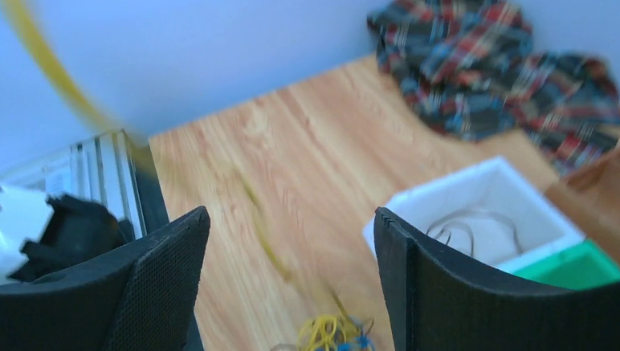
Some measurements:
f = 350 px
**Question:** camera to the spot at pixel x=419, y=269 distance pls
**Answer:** 95mm

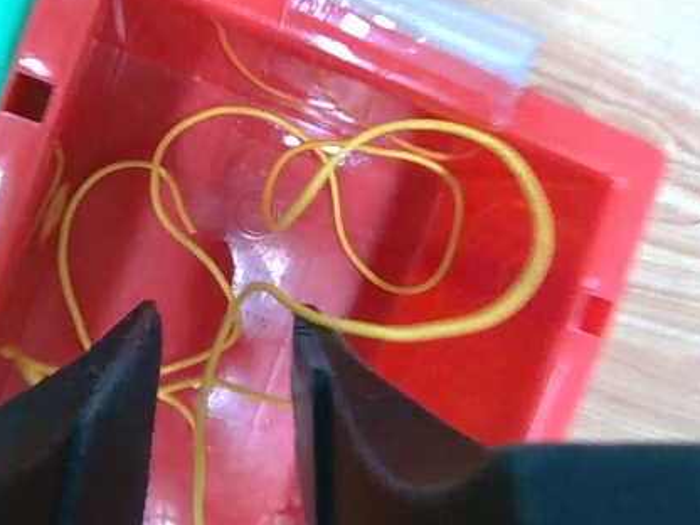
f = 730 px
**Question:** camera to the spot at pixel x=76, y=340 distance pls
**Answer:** 192mm

